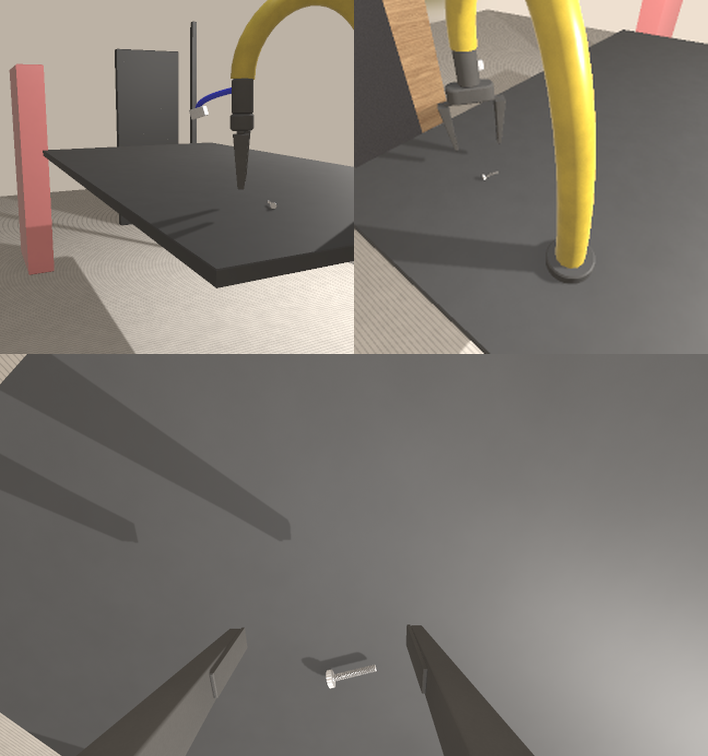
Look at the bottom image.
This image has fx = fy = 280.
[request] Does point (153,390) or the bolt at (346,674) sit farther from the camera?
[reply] The bolt at (346,674)
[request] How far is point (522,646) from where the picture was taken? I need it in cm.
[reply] 23.7 cm
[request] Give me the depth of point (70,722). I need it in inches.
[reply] 10.1 in
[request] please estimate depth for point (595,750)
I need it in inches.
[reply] 10.7 in
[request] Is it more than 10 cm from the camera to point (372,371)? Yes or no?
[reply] Yes
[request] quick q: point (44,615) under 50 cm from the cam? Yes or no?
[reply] Yes
